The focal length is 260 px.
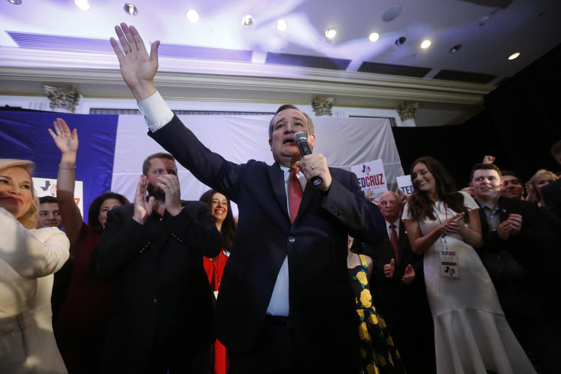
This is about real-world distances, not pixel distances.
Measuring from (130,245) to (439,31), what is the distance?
6007 millimetres

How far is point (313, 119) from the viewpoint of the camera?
16.7ft

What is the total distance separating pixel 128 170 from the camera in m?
4.05

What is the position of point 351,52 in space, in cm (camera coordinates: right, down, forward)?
(138, -261, 497)

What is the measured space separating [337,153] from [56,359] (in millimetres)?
4612

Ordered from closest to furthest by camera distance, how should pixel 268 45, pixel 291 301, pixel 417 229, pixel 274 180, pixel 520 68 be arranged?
pixel 291 301, pixel 274 180, pixel 417 229, pixel 268 45, pixel 520 68

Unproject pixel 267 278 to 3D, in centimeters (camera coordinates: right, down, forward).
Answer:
(-4, 31, 85)

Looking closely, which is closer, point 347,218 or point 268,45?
point 347,218

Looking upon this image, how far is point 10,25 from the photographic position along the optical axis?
388 centimetres

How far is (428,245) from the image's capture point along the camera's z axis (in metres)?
1.95

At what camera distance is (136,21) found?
394 cm

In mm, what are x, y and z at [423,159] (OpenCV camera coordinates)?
(1277, -244, 2285)

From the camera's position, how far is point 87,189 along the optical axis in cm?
383

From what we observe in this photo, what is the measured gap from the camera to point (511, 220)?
190cm

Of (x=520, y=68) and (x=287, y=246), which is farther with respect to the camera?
(x=520, y=68)

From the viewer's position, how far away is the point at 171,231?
1.28 meters

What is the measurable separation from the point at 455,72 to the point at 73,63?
771 centimetres

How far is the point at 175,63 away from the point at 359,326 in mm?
5094

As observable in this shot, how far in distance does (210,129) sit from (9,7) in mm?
3147

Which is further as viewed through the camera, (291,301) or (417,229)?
(417,229)

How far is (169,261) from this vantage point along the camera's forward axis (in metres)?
1.31

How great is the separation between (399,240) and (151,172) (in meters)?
2.26

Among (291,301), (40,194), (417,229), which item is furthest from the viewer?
(40,194)
